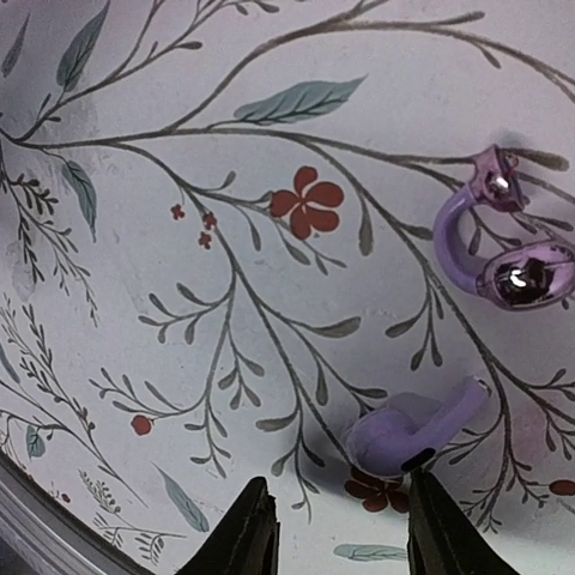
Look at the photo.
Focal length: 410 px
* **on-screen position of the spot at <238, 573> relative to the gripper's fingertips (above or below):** Below
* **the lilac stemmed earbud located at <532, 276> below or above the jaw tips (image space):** Above
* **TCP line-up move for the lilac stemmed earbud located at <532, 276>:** Right by 0.030 m, up by 0.063 m
